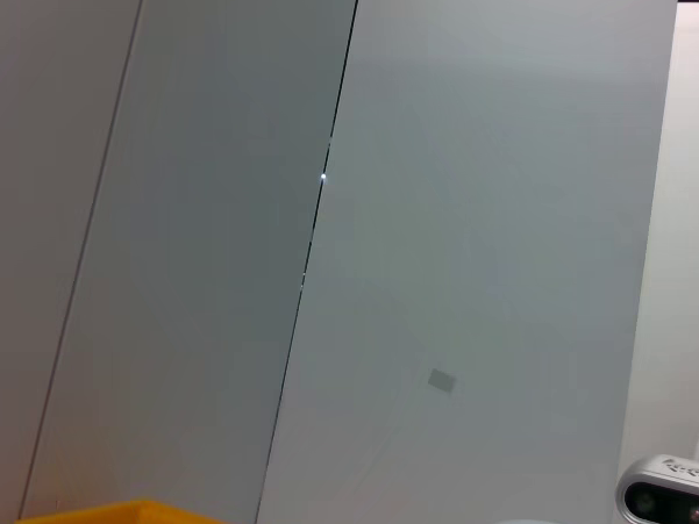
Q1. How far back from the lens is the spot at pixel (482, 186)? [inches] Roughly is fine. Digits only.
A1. 34

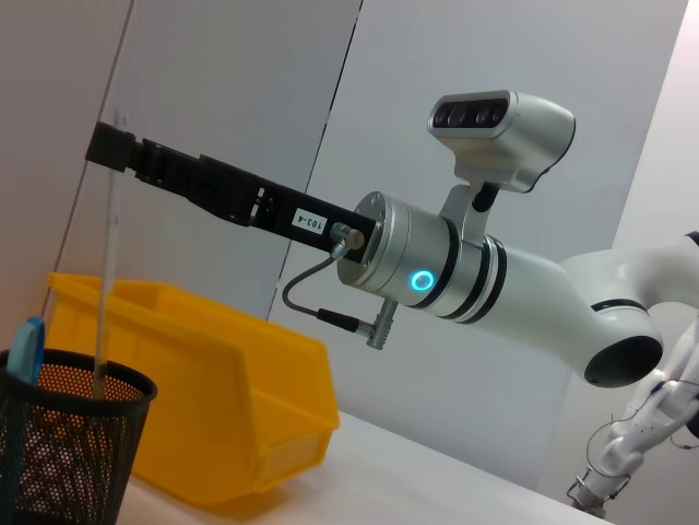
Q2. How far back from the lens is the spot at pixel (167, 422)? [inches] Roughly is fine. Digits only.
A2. 19

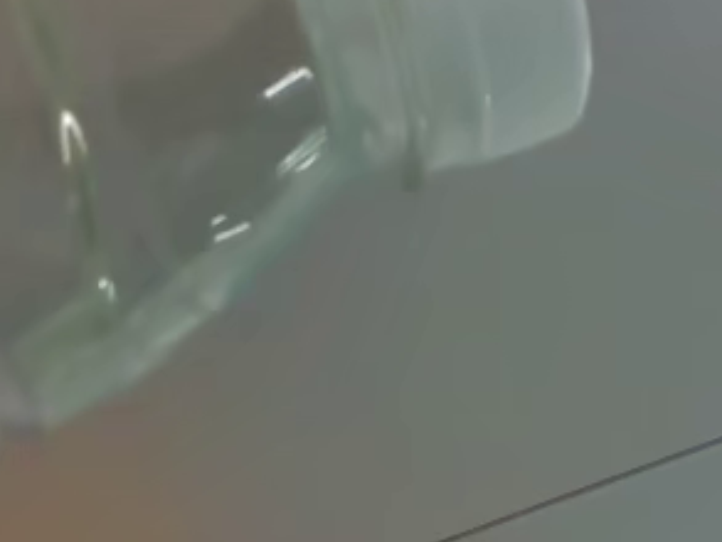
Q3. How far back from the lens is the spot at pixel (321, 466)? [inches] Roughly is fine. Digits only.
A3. 20

